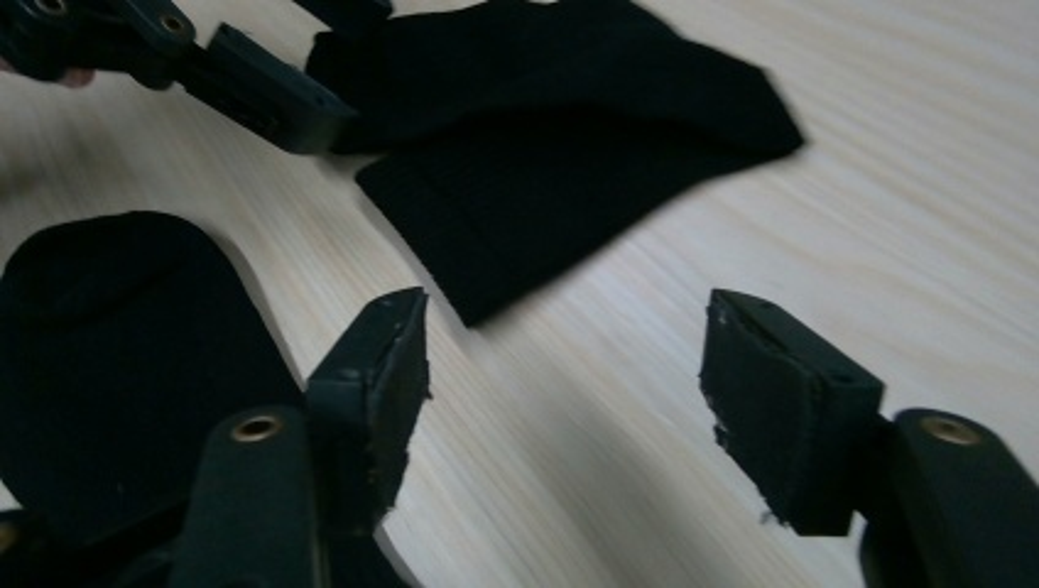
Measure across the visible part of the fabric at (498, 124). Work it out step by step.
Physical span ≈ 12.6 cm
Endpoints: (369, 195), (671, 31)
Span in pixels = √((671 − 369)² + (195 − 31)²) = 344 px
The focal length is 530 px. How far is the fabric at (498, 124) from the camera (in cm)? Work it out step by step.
Depth = focal length × physical span / span in pixels = 530 × 12.6 / 344 = 19.4 cm
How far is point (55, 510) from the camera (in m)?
0.14
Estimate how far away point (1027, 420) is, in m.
0.13
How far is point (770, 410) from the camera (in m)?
0.08
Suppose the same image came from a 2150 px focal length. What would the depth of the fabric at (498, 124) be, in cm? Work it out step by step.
Depth = focal length × physical span / span in pixels = 2150 × 12.6 / 344 = 78.8 cm
